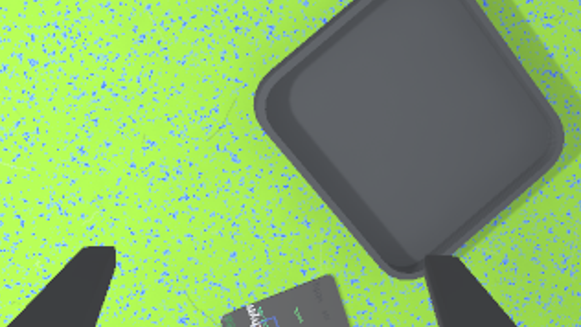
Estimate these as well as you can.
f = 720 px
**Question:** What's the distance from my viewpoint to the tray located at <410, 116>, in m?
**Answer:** 0.316 meters.

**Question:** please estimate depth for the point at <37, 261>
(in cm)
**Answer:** Approximately 30.2 centimeters.

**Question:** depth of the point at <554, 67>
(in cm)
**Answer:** 32.8 centimeters from the camera.

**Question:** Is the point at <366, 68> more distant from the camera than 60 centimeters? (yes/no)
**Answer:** No

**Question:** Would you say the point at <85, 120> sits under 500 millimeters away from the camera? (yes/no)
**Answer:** Yes

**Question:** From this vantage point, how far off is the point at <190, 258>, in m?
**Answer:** Close to 0.315 meters.

